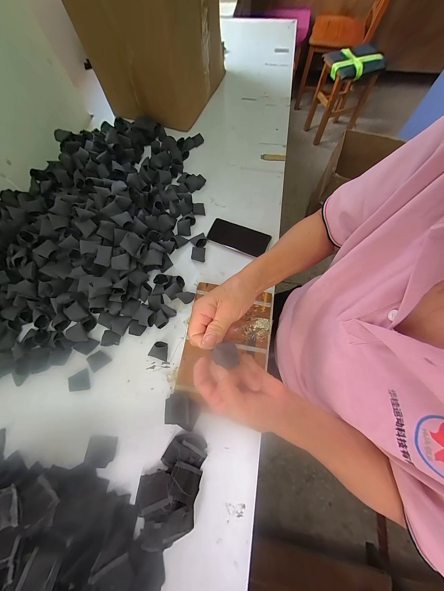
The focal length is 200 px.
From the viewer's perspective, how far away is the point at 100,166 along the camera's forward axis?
54.1cm

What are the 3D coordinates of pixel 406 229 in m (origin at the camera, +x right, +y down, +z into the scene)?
(0.180, -0.064, 0.196)

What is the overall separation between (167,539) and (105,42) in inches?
47.13

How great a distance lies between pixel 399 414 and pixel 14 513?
1.788 ft

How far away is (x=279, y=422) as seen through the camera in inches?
8.49

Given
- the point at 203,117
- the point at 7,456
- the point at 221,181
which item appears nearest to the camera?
the point at 7,456

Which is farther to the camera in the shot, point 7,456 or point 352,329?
point 7,456

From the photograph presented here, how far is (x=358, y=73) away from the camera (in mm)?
1273

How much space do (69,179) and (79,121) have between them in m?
0.32

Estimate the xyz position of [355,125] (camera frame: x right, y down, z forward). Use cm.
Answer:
(114.5, -146.1, 172.1)

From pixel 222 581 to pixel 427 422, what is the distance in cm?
42.8

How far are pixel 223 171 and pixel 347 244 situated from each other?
494 mm

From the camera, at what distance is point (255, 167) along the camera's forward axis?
0.63 metres

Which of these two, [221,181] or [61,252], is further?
[221,181]

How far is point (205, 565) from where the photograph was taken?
331 millimetres

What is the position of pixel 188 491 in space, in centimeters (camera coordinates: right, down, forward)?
(-5.9, 34.1, 34.8)

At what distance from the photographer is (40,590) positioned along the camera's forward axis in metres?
0.28

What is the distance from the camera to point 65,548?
307 millimetres

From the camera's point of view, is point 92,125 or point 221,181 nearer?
point 221,181

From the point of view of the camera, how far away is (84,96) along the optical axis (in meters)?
0.69

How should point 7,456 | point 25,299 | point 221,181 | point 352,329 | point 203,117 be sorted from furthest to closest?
point 203,117 → point 221,181 → point 25,299 → point 7,456 → point 352,329

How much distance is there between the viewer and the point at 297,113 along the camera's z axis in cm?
181.7

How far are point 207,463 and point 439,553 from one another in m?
0.31
